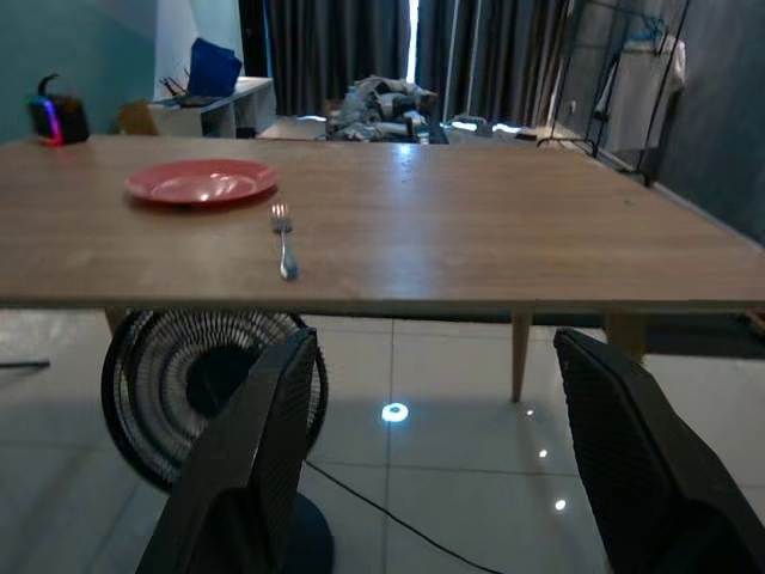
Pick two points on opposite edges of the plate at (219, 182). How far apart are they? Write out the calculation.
True size ≈ 22.5 cm
Edges: (124, 186), (277, 180)
Size in pixels = √((277 − 124)² + (186 − 180)²) = 153 px
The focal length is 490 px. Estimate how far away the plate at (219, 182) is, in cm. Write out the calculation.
Depth = focal length × true size / size in pixels = 490 × 22.5 / 153 = 72.1 cm
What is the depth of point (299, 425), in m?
0.096
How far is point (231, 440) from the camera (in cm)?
7.3
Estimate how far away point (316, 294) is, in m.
0.484
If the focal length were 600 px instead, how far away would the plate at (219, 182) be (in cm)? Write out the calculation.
Depth = focal length × true size / size in pixels = 600 × 22.5 / 153 = 88.2 cm
